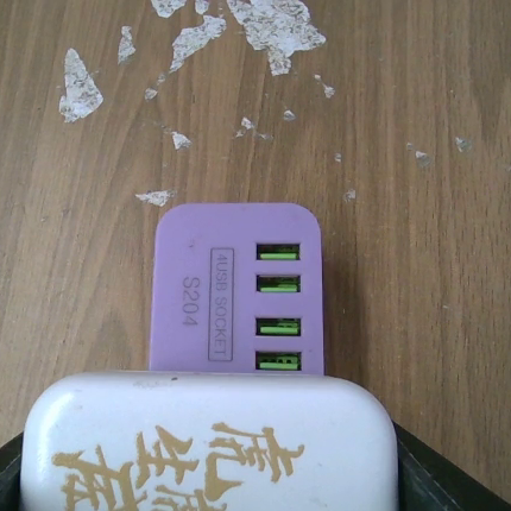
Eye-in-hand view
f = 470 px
Operator: In the image, going from the purple socket to the white plug, is the direction up or down?
Robot: down
Operator: To end up at the purple socket, does the white plug have to move farther from the camera or closer to it?
Robot: farther
